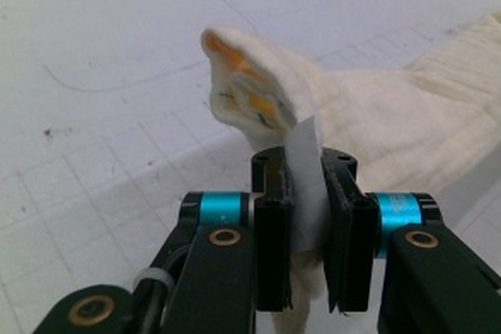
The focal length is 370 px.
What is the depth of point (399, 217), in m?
0.08
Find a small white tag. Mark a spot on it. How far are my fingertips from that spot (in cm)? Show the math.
Where the fingertips would meet: at (295, 186), depth ≈ 11.4 cm
Small white tag: at (302, 149), depth ≈ 9.6 cm
Ahead = object depth - fingertip depth = 9.6 - 11.4 = -1.8 cm
Right of the fingertips ≈ 0.0 cm
Down from the fingertips ≈ -1.1 cm
Total distance = √(ahead² + right² + down²) = √((-1.8)² + 0.0² + (-1.1)²) = 2.1 cm
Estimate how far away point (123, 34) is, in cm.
24.5
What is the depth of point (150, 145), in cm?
18.8
